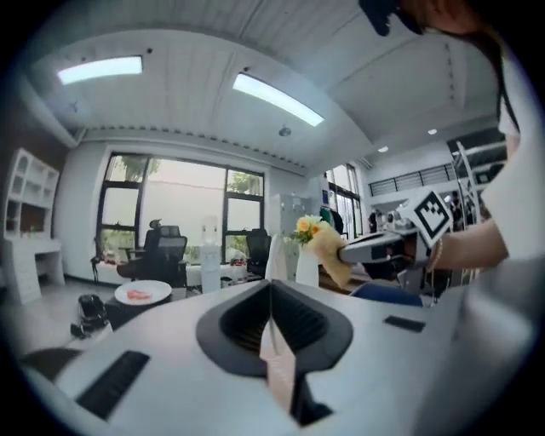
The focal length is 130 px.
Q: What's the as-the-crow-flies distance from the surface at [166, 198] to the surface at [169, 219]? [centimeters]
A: around 40.0 centimeters
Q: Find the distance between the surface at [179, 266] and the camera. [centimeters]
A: around 139.4 centimeters
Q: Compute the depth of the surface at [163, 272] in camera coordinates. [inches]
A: around 51.7 inches
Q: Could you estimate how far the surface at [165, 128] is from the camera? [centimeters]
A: around 167.8 centimeters
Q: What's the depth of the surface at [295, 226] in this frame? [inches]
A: around 102.3 inches
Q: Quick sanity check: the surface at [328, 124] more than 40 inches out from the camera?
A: yes
